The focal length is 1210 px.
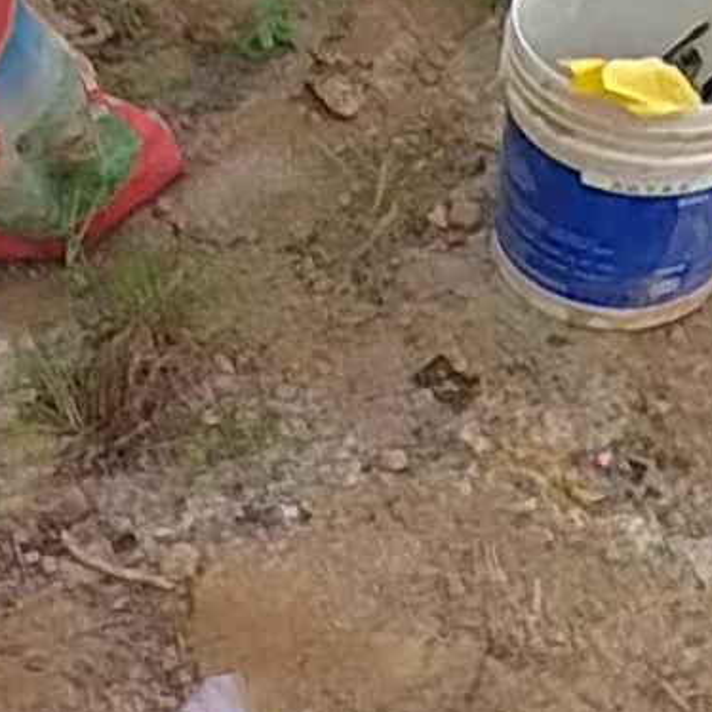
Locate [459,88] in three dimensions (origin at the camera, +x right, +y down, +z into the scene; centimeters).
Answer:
(11.2, -29.6, 137.7)

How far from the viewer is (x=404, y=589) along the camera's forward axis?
101.5cm

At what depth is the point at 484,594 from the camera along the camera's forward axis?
1018 mm

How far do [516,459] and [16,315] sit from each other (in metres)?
0.504

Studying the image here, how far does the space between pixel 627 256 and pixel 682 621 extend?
32.0cm

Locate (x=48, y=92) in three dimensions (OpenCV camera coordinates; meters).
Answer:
(-0.278, -0.239, 1.080)

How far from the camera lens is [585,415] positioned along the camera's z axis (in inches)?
44.76

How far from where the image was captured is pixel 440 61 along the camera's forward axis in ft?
4.710

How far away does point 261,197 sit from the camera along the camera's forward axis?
1.265 m

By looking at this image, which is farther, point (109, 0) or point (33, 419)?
point (109, 0)

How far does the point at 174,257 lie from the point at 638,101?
477 mm

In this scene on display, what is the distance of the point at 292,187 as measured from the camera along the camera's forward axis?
4.190 ft

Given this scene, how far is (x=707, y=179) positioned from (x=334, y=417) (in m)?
0.374

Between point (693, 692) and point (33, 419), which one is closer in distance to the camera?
point (693, 692)

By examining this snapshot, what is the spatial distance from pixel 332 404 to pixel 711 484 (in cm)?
34.0

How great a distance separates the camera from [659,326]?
3.936ft

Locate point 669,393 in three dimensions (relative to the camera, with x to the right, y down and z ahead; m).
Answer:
(0.286, 0.035, 1.160)

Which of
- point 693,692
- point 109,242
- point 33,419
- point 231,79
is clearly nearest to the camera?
point 693,692

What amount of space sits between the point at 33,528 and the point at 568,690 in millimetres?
462

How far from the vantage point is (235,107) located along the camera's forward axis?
1326 mm

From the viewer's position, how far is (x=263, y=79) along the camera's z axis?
135.7 centimetres

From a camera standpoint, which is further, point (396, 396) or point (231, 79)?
point (231, 79)

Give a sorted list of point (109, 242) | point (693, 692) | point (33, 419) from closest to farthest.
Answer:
1. point (693, 692)
2. point (33, 419)
3. point (109, 242)
